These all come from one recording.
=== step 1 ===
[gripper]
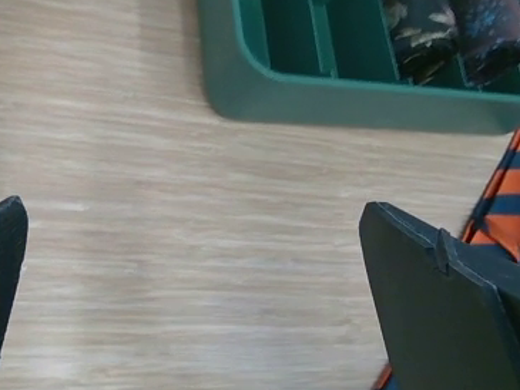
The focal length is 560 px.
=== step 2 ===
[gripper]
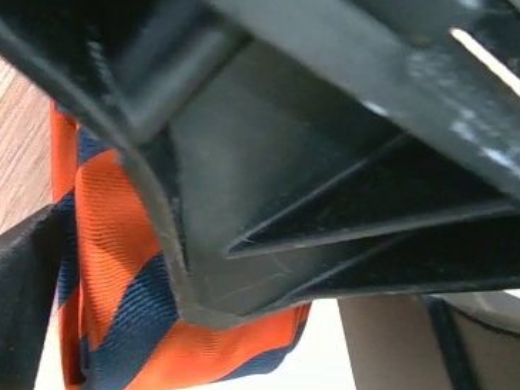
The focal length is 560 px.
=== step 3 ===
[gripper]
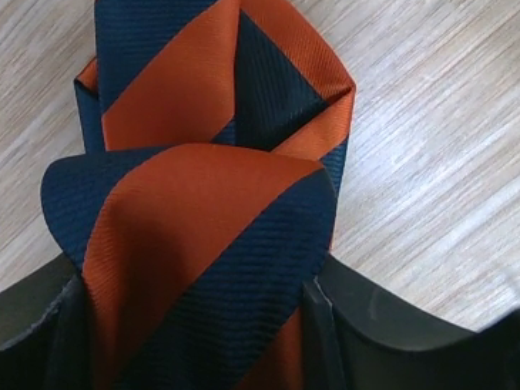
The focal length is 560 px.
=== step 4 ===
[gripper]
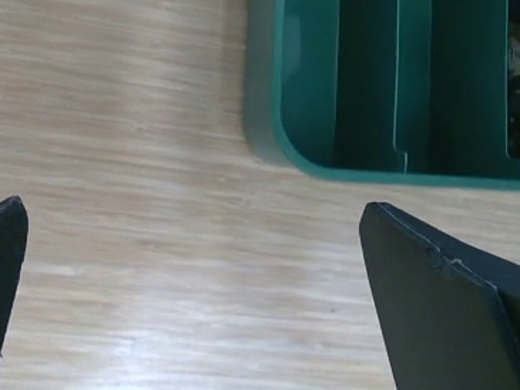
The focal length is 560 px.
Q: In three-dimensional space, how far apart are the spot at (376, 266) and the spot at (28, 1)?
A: 23.0 cm
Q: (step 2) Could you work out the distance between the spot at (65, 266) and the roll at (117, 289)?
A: 3.8 cm
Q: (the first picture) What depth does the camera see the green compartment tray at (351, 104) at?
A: 37.2 cm
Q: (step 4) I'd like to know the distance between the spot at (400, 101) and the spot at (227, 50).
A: 10.7 cm
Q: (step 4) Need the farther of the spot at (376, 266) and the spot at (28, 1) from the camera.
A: the spot at (28, 1)
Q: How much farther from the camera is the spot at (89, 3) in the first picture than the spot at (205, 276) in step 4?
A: 6.8 cm
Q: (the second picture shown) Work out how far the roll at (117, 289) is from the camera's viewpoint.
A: 10.7 cm
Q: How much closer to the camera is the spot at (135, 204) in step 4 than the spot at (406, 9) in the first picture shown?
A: 8.7 cm
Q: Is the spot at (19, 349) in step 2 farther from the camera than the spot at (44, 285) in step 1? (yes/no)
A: no
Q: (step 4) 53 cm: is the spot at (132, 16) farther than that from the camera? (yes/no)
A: no
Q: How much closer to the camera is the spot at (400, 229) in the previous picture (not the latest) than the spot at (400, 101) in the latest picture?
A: 17.5 cm
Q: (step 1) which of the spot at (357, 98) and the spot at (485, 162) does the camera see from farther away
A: the spot at (485, 162)
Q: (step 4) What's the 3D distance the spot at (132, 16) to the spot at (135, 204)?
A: 10.1 cm
